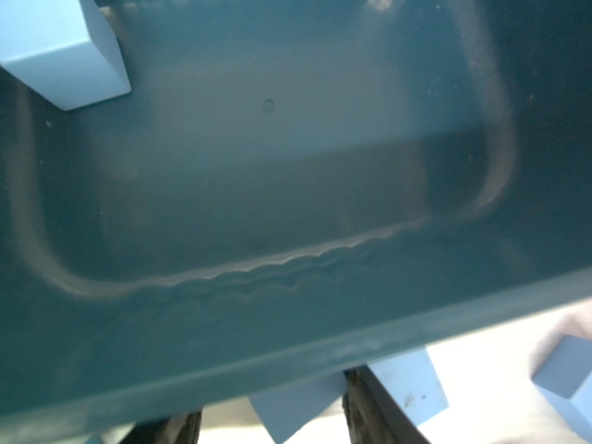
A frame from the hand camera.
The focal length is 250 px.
### Okay, point [94, 132] versus point [374, 402]: which one's closer to the camera?
point [374, 402]

### Distance of point [197, 73] from the lens? (in centimeters)
11.0

### Report the depth value at point [375, 195]. (in centimeters)
11.8

### how far away is point [278, 13] from the camera in this shot
(in centimeters)
11.8

### From the camera, how far is point [205, 56]? (in centimeters)
11.1

### Can you tell how far point [189, 29] is from the camera? (in centimeters)
11.0

### Calculate the distance from point [197, 73] to point [94, 132]. (in centimeters)
5.1

